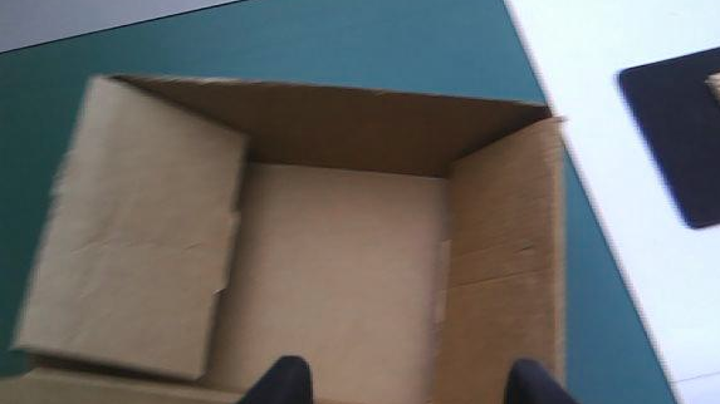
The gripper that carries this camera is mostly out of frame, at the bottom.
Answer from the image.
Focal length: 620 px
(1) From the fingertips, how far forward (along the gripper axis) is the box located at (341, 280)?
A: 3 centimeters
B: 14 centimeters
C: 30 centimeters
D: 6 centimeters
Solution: C
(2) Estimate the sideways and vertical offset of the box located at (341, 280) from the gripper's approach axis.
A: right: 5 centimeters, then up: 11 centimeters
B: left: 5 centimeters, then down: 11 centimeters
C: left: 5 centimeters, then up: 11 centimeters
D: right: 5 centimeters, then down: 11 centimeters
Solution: B
